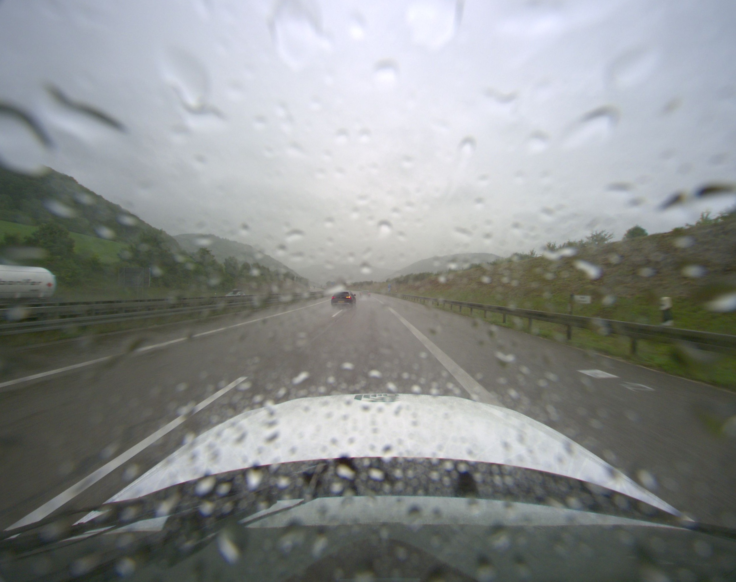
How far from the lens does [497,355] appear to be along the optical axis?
6.18 m

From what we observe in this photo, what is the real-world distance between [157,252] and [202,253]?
55.1ft

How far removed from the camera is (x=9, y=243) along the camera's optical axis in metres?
28.7

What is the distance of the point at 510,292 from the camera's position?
67.1 ft

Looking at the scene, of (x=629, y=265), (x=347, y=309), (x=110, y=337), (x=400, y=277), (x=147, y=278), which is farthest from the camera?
(x=400, y=277)

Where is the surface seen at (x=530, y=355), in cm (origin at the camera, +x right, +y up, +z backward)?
(345, -143, -603)

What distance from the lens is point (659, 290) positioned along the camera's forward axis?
10462 mm

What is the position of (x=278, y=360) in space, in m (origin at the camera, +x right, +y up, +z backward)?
(-2.10, -1.54, -6.08)

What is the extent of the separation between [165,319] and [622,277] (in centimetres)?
2226

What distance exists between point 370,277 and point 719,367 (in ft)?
237

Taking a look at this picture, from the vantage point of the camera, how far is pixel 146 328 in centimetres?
1221

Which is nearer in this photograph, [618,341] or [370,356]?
[370,356]

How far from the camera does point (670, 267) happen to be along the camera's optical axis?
453 inches

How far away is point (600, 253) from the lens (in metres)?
17.9

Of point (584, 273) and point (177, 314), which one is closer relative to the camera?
point (177, 314)

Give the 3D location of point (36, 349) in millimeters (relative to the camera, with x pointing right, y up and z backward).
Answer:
(-10007, -1753, -8186)

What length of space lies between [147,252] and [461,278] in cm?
5011

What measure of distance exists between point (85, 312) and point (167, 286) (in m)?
42.4

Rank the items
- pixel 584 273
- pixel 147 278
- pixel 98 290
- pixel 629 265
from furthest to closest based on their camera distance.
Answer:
pixel 147 278
pixel 98 290
pixel 584 273
pixel 629 265

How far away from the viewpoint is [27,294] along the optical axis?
693 inches

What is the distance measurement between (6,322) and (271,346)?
9163mm

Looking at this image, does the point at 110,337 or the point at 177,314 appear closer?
the point at 110,337

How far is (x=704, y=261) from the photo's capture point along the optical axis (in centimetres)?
1059
